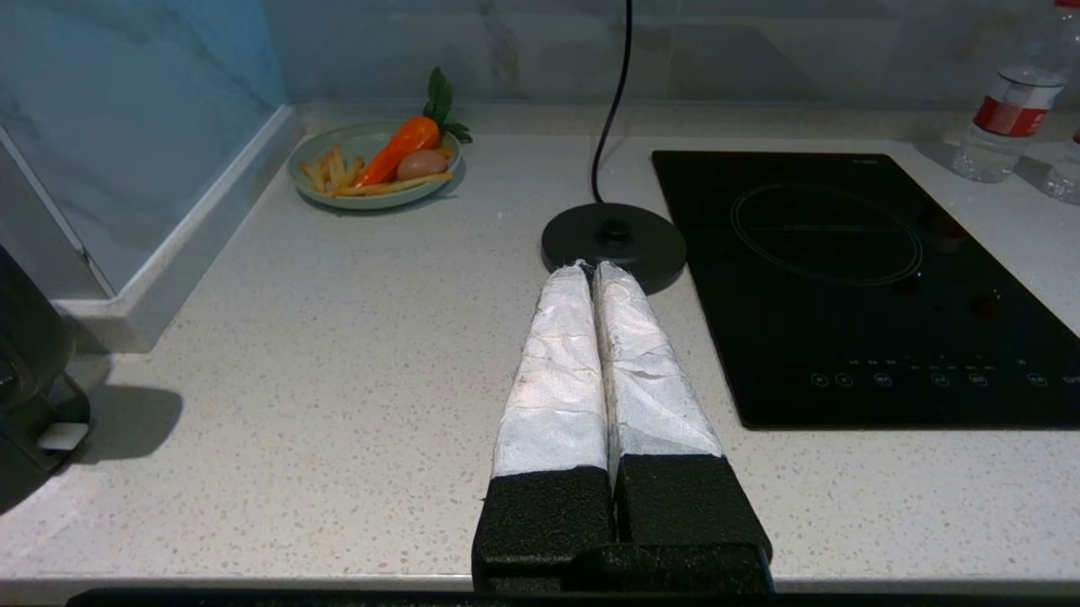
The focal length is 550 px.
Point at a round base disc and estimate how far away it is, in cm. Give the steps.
Position in the image: (620, 234)
Opposite edges: (545, 227), (684, 260)
Size in pixels = sqrt((684 - 545)^2 + (260 - 227)^2) = 143 px
True size: about 14.1 cm
Depth = focal length * true size / size in pixels = 550 * 14.1 / 143 = 54.2 cm
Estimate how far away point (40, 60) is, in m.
0.361
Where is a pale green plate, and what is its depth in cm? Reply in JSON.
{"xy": [361, 137], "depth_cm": 70.4}
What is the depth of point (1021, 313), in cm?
48.2
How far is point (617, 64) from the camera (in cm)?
70.4
